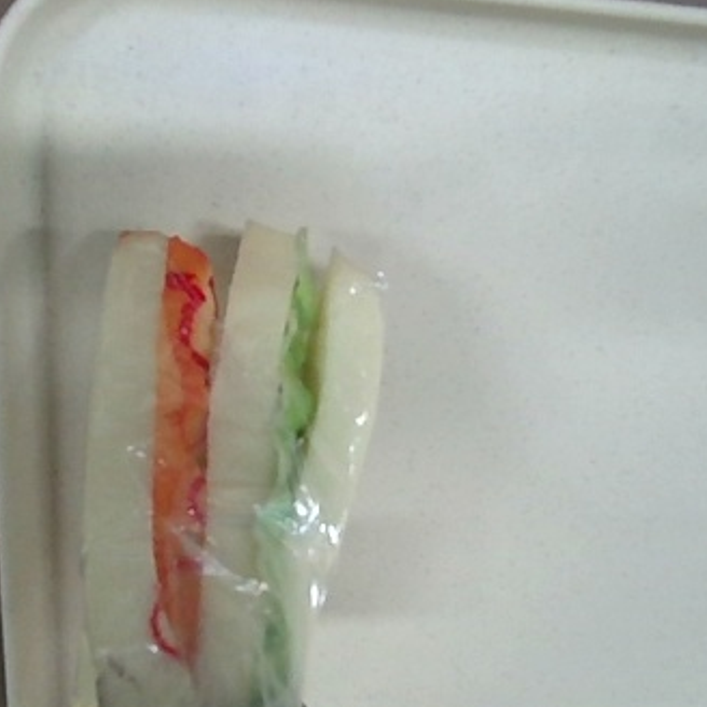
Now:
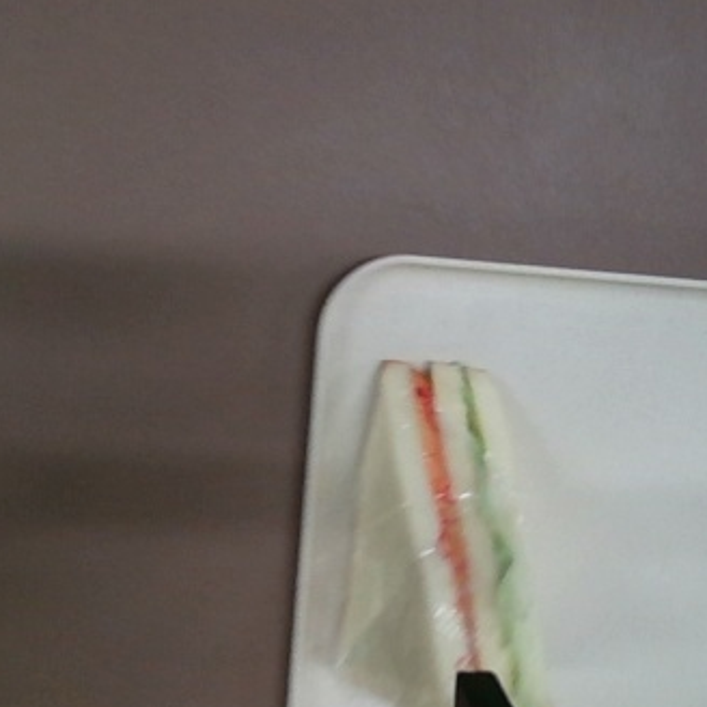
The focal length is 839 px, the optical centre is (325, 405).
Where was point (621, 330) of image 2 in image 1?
[573, 124]
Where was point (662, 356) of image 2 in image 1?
[647, 175]
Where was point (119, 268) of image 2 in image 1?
out of view
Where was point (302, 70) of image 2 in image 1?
out of view
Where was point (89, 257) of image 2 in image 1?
out of view
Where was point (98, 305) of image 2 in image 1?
out of view
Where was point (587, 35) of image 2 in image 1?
out of view
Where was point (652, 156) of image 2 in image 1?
out of view
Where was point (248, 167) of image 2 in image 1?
out of view
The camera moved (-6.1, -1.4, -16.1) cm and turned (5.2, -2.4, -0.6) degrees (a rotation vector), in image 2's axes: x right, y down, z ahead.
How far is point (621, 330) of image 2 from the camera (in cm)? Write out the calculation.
Match in image 1: (573, 124)
Lens distortion: small
Without the rotation = (573, 124) rotated by (-5.2, 2.4, 0.6) degrees = (607, 206)
Disparity in y = 206 - 330 = -124 px
Pixels from centre = 206 - 405 = -199 px
Depth = (focal length · move down - pixels from centre · move ahead) / disparity = (839 · (-1.4) - (-199) · (-16.1)) / (-124) = (-1174.6 - 3203.9) / (-124) = -4378.5 / (-124) = 35.3 cm
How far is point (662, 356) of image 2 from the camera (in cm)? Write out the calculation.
Match in image 1: (647, 175)
Lens distortion: small
Without the rotation = (647, 175) rotated by (-5.2, 2.4, 0.6) degrees = (683, 255)
Disparity in y = 255 - 356 = -101 px
Pixels from centre = 255 - 405 = -150 px
Depth = (focal length · move down - pixels from centre · move ahead) / disparity = (839 · (-1.4) - (-150) · (-16.1)) / (-101) = (-1174.6 - 2415) / (-101) = -3589.6 / (-101) = 35.5 cm
